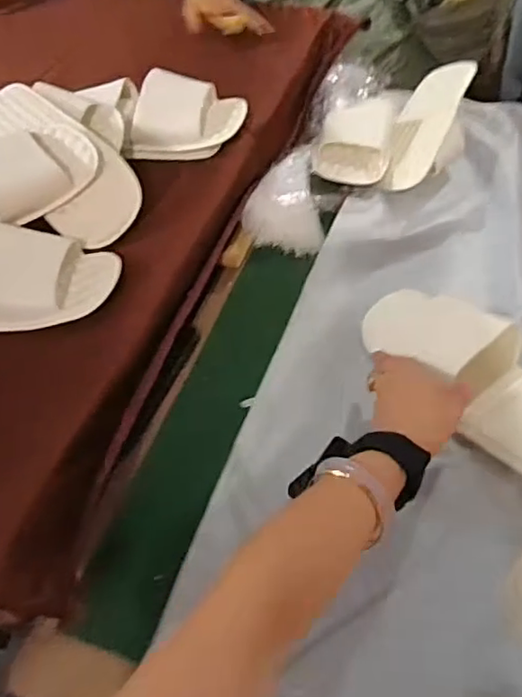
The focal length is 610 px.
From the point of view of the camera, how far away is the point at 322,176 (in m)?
0.792

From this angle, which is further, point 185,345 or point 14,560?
point 185,345

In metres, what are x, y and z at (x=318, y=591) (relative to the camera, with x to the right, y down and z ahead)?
(0.032, 0.135, 0.349)

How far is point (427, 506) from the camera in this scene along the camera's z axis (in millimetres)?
550

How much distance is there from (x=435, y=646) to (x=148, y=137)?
0.569 m

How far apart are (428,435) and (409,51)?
189.8 cm

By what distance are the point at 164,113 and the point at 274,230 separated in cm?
18.6

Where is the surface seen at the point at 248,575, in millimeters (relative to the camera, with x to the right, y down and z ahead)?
(-6, 115, 319)

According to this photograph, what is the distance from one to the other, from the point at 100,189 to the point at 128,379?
20.3cm

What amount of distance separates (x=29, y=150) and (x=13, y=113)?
0.095 metres

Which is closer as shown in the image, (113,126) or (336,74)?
(113,126)

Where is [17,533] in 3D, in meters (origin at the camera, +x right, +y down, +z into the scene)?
(-0.183, 0.138, 0.466)

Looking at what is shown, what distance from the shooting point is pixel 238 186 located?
2.425 feet

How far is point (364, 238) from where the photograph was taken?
74.6 centimetres

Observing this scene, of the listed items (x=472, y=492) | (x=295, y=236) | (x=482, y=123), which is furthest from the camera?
(x=482, y=123)

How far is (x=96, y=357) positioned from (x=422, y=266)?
40.1 cm

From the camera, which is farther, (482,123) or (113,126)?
(482,123)

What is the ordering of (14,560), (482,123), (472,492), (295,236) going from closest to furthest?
(14,560) → (472,492) → (295,236) → (482,123)

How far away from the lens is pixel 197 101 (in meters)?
0.696

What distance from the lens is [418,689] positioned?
1.551 feet

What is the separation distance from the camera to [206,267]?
663mm

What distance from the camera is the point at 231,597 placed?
1.005ft

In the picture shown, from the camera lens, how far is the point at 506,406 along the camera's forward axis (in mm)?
587
